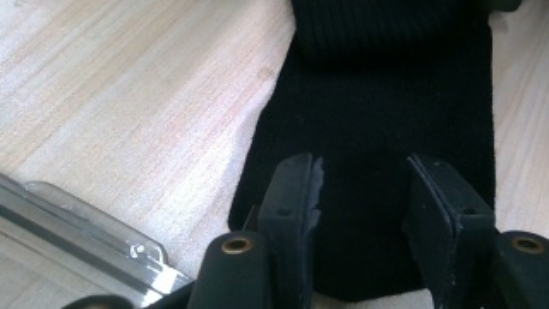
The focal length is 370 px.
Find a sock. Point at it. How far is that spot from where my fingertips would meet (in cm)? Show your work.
Where the fingertips would meet: at (358, 186), depth ≈ 11.4 cm
Sock: at (383, 96), depth ≈ 11.8 cm
Forward = object depth - fingertip depth = 11.8 - 11.4 = 0.4 cm
Right of the fingertips ≈ 0.8 cm
Down from the fingertips ≈ -2.8 cm
Straight-line distance = sqrt(forward^2 + right^2 + down^2) = sqrt(0.4^2 + 0.8^2 + (-2.8)^2) = 2.9 cm
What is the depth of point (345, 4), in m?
0.137
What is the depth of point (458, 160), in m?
0.111
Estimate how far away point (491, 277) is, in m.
0.067
